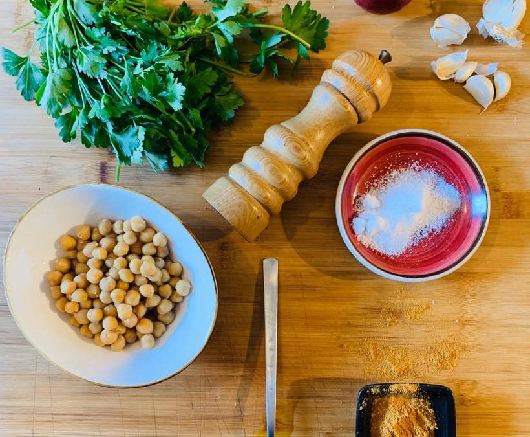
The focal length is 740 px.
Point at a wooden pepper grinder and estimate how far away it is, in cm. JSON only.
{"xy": [300, 143], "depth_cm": 50.7}
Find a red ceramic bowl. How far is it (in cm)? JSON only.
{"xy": [435, 245], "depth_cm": 53.8}
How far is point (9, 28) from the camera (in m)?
0.567
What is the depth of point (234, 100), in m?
0.540
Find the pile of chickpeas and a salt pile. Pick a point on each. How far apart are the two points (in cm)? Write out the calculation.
Pile of chickpeas: at (118, 283), depth ≈ 53.1 cm
Salt pile: at (404, 210), depth ≈ 52.9 cm
Offset in the image plane ≈ 21.1 cm
Depth offset = 53.1 − 52.9 = 0.2 cm
Total distance = √(offset in the image plane² + depth offset²) = √(21.1² + 0.2²) = 21.1 cm
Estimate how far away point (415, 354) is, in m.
0.549
